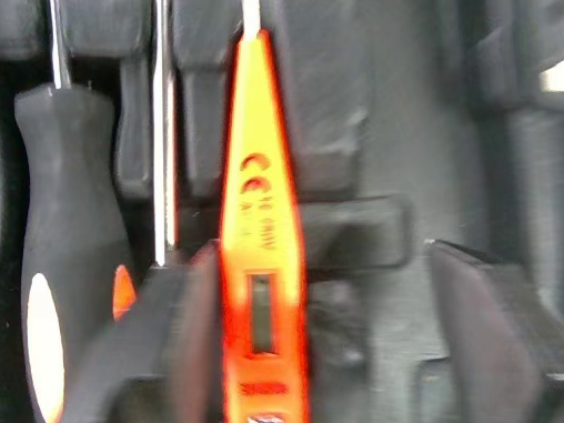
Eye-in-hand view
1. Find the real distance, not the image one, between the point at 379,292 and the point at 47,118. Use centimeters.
8.6 cm
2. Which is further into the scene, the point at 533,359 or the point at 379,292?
the point at 379,292
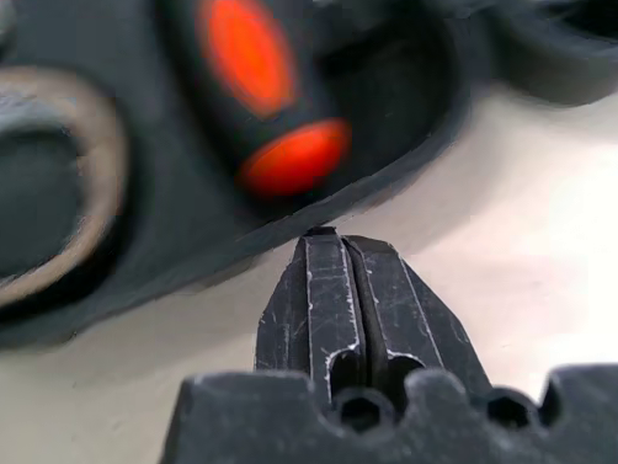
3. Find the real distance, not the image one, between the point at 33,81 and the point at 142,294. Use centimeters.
5.7 cm
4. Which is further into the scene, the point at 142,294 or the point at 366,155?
the point at 366,155
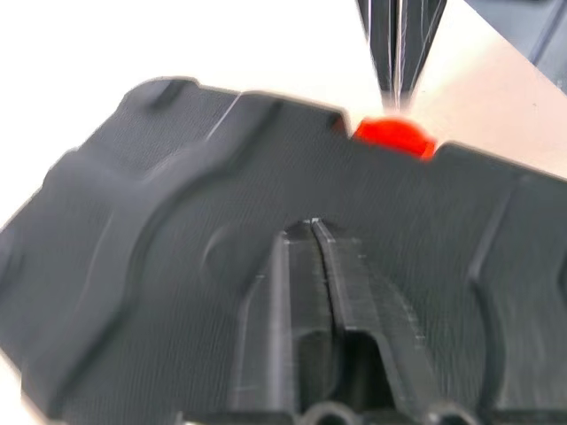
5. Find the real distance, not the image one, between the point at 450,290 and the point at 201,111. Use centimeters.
11.5 cm
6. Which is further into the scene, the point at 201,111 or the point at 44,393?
the point at 201,111
